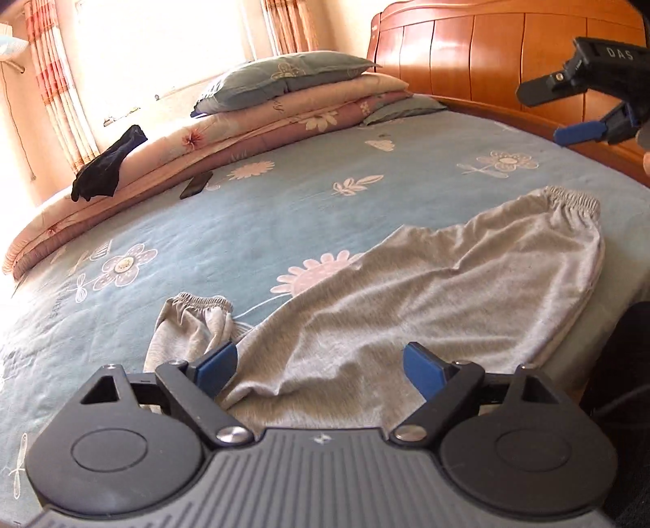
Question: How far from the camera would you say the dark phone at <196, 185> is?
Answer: 87.9 centimeters

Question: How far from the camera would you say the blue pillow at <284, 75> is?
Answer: 91.0 centimeters

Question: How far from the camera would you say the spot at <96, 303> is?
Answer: 48.3 centimeters

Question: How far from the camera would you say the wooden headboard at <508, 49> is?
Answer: 69.1 centimeters

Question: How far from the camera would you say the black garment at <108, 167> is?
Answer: 79.2 centimeters

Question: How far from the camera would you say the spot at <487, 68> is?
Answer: 81.8 centimeters

